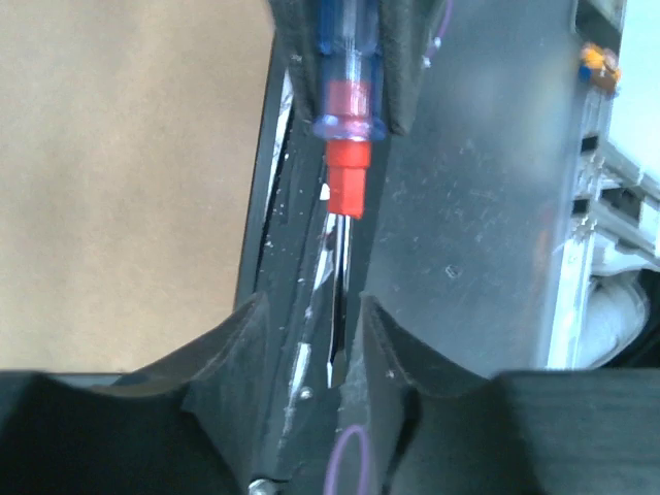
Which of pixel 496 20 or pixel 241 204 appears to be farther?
pixel 496 20

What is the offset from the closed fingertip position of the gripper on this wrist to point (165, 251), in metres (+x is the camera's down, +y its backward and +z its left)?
(-0.020, -0.183, 0.132)

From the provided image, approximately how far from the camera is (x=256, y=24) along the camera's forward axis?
371mm

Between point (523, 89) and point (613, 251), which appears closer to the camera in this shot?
point (523, 89)

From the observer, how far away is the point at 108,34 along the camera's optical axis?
1.012 ft

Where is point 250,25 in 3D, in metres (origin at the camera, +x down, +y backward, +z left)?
(-0.209, -0.368, 0.077)

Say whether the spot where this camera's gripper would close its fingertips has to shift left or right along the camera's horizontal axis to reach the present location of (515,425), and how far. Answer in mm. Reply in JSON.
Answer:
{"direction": "right", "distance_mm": 21}

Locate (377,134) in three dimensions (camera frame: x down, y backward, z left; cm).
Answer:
(-3.3, -11.3, -1.2)

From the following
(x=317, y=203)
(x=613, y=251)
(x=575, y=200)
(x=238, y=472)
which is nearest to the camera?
(x=238, y=472)

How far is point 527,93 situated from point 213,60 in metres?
0.471

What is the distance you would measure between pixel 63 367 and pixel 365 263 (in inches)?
11.41

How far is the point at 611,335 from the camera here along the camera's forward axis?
78.1 centimetres

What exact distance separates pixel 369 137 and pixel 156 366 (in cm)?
7.8

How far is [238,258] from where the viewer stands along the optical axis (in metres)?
0.365

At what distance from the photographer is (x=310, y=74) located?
0.359ft

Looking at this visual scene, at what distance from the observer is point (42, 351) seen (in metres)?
0.288

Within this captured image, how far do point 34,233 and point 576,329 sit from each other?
745mm

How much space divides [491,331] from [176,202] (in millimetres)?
446

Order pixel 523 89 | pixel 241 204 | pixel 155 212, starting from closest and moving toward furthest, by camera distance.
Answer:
pixel 155 212
pixel 241 204
pixel 523 89

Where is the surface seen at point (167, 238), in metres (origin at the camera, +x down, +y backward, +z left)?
(-0.011, -0.333, 0.137)

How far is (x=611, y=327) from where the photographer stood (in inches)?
30.86

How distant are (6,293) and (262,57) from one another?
0.925 feet

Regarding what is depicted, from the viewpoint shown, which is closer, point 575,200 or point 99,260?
point 99,260

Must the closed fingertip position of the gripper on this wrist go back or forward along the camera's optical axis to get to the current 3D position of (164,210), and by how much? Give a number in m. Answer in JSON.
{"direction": "forward", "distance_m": 0.183}

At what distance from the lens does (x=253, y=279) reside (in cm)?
37.5

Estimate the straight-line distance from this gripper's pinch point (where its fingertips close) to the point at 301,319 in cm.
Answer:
26.4

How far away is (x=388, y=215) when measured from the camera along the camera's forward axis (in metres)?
0.465
